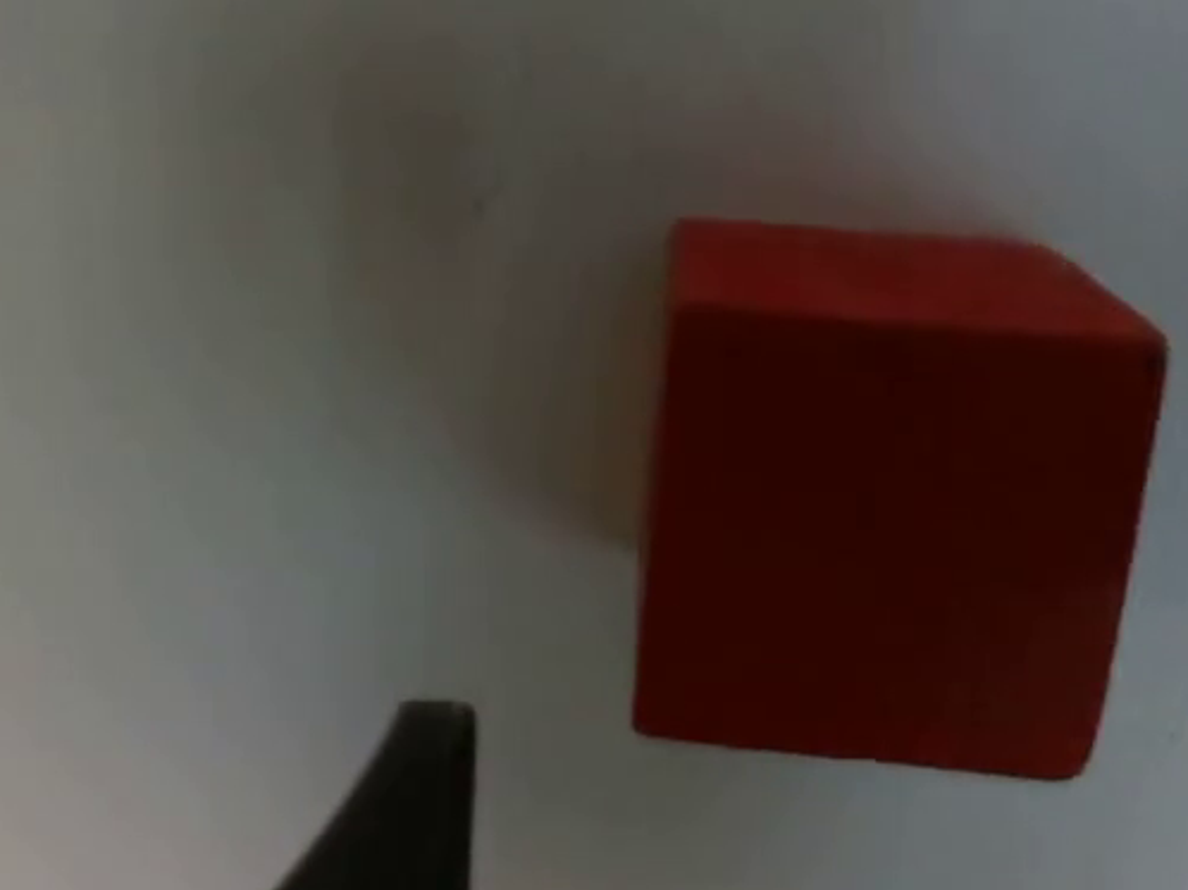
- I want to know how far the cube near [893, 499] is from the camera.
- Approximately 15.3 cm.
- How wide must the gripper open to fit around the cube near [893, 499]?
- Approximately 5.0 cm.
